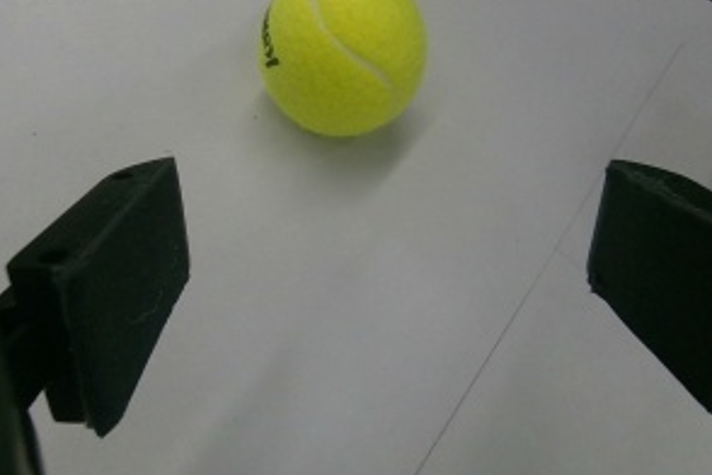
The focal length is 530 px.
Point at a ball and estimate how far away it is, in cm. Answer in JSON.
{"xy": [345, 47], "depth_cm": 18.1}
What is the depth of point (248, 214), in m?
0.204
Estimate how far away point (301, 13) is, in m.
0.183
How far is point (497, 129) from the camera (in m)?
0.253
